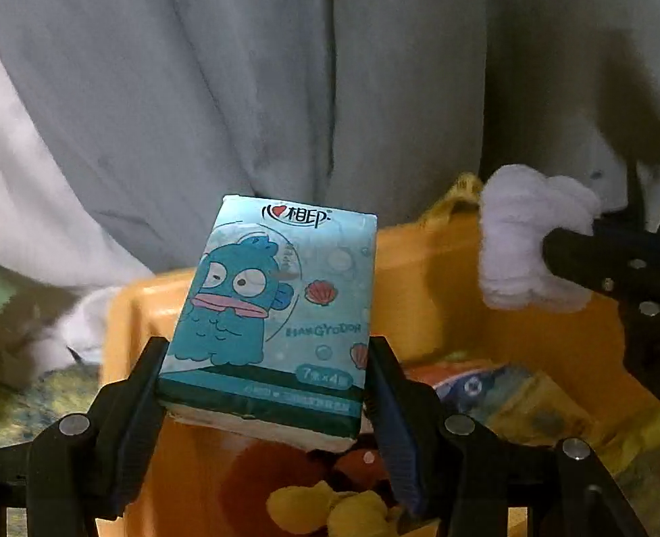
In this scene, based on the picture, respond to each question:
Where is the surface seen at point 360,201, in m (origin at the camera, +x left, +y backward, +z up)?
(-0.021, -0.278, 0.045)

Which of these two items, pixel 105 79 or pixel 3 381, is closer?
pixel 105 79

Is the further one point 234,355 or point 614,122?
point 614,122

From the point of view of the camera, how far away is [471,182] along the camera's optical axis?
10.41 inches

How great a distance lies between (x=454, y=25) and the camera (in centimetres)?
20.5

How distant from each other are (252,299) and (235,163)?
167mm

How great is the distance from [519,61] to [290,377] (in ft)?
0.986

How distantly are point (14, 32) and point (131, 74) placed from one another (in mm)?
81

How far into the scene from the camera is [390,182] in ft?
0.884

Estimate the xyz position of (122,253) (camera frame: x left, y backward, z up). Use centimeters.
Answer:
(17.9, -32.9, 1.1)

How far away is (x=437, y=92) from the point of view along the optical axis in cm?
23.2

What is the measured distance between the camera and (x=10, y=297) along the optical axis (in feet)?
0.732

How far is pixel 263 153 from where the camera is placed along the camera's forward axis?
255 millimetres

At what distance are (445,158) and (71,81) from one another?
0.238 m

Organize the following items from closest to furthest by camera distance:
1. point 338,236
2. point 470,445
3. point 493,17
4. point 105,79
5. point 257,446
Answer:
point 470,445, point 338,236, point 105,79, point 257,446, point 493,17

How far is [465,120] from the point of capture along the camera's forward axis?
0.839ft

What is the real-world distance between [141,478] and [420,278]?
0.233 m

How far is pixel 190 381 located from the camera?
91mm

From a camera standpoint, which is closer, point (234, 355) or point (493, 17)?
point (234, 355)

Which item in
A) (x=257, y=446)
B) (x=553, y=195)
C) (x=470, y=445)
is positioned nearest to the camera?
(x=470, y=445)

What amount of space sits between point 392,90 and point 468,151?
8.2 cm

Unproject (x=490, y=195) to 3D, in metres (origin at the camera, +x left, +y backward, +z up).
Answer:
(-0.067, -0.161, 0.029)

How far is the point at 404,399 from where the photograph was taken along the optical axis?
8.6cm
